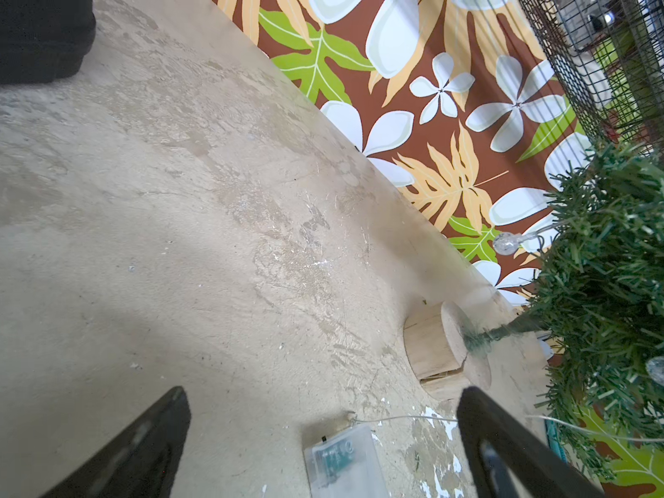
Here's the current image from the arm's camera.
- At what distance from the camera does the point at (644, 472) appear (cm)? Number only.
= 58.3
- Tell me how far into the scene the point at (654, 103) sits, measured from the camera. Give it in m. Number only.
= 0.431
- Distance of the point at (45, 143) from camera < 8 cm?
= no
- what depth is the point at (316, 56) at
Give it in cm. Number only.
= 44.6
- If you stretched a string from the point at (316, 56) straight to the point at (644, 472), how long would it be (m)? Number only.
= 0.980
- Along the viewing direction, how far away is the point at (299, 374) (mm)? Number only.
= 207
